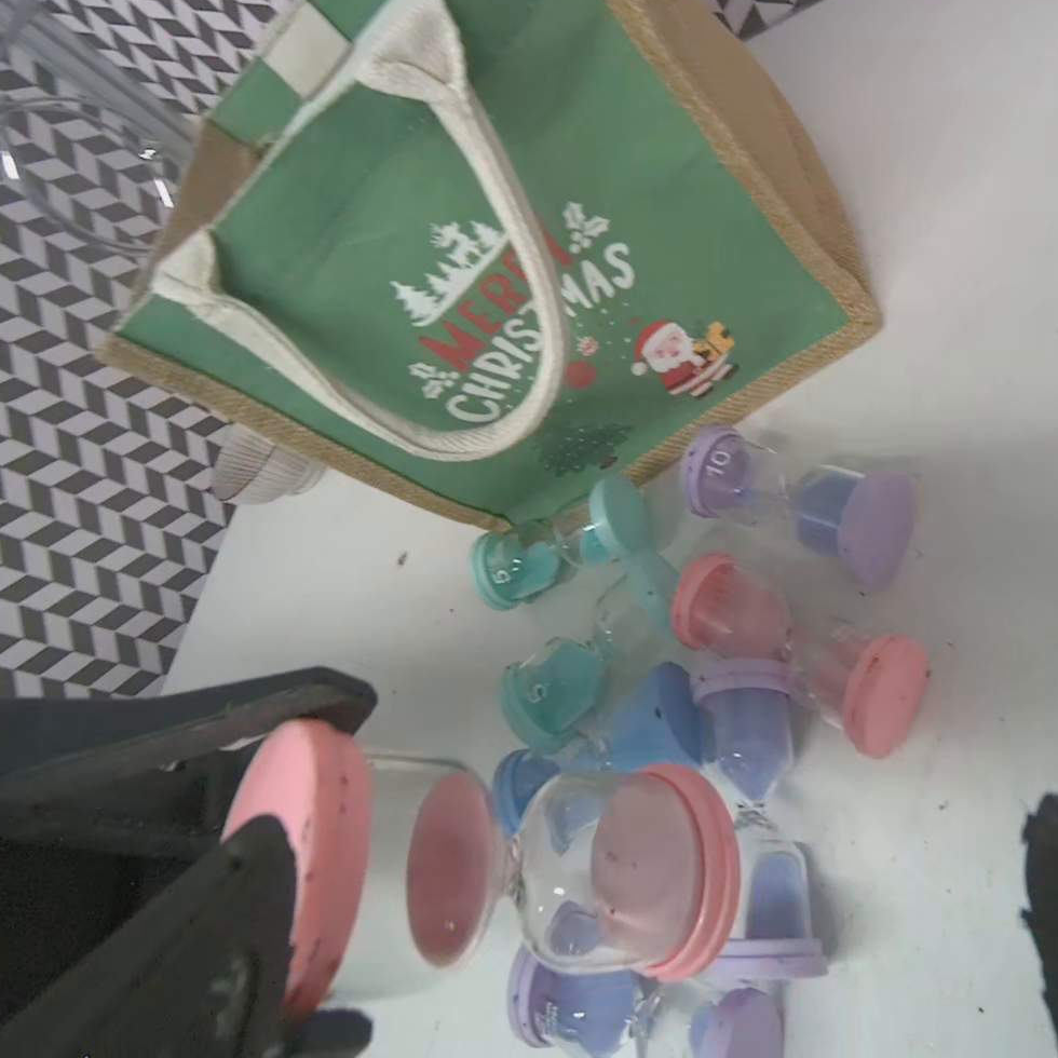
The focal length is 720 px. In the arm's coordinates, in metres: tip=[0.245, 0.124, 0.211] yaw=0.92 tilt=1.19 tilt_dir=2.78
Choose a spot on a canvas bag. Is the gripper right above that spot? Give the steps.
Canvas bag: at (500, 156)
Where the gripper would land: (997, 949)
Gap right in the picture ≈ -0.060 m
Gap up in the picture ≈ 0.211 m
Picture right, in the arm's axes = (cos(yaw), sin(yaw)) = (cos(0.92), sin(0.92)) = (0.606, 0.796)
Picture up, in the arm's axes = (-sin(yaw), cos(yaw)) = (-0.796, 0.606)
Move = gap right × picture right + gap up × picture up = -0.060 × (0.606, 0.796) + 0.211 × (-0.796, 0.606) = (-0.204, 0.080) m
New position = tip + move = (0.245, 0.124) + (-0.204, 0.080) = (0.041, 0.204) m
Length of the move = √((-0.204)² + 0.080²) = 0.219 m
Lined up (within 0.02 m)? 0.219 ≥ 0.02, so no
